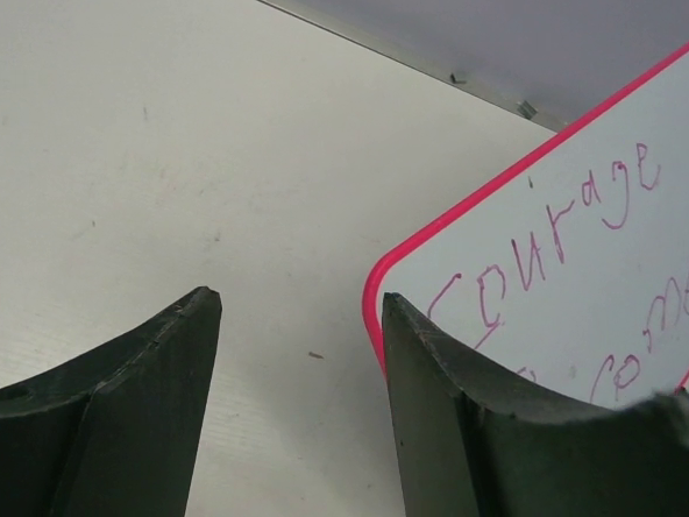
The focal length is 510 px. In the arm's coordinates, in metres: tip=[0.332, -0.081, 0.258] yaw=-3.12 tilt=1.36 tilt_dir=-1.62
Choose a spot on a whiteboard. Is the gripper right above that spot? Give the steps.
Whiteboard: at (562, 271)
Where the gripper would land: (193, 414)
Gap right in the image ≈ 0.213 m
Gap up in the image ≈ 0.083 m
Image right, in the arm's axes = (cos(yaw), sin(yaw)) = (cos(-3.12), sin(-3.12)) = (-1.000, -0.022)
Image up, in the arm's axes = (-sin(yaw), cos(yaw)) = (0.022, -1.000)
Move = gap right * image right + gap up * image up = 0.213 * (-1.000, -0.022) + 0.083 * (0.022, -1.000) = (-0.211, -0.088) m
Goal = tip + move = (0.332, -0.081) + (-0.211, -0.088) = (0.121, -0.169) m
Distance to move = sqrt((-0.211)^2 + (-0.088)^2) = 0.229 m
Lined up (within 0.02 m)? 0.229 >= 0.02, so no
